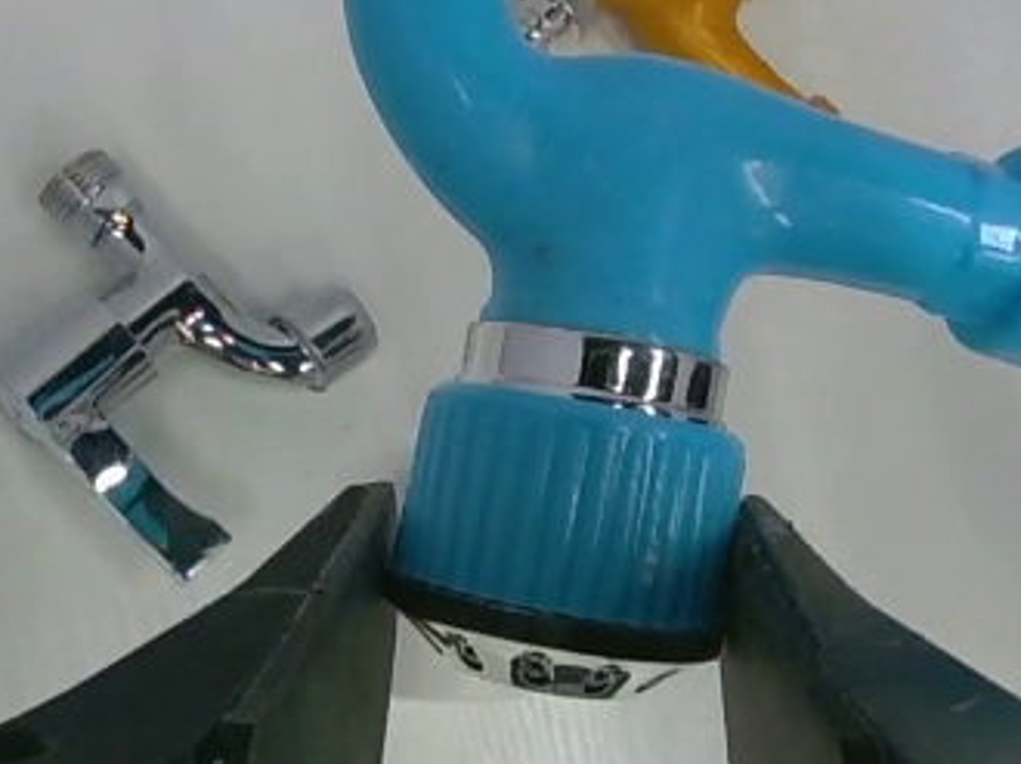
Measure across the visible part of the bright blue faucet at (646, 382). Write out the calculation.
Real span ≈ 6.9 cm
Endpoints: (517, 680), (772, 93)
Span in the image = sqrt((772 - 517)^2 + (680 - 93)^2) = 640 px
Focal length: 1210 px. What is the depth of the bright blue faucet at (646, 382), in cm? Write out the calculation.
Depth = focal length * real span / span in the image = 1210 * 6.9 / 640 = 13.0 cm
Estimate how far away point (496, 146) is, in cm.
12.7
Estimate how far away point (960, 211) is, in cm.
13.5
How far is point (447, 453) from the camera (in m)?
0.126
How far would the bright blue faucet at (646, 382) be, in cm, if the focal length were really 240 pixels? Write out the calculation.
Depth = focal length * real span / span in the image = 240 * 6.9 / 640 = 2.6 cm
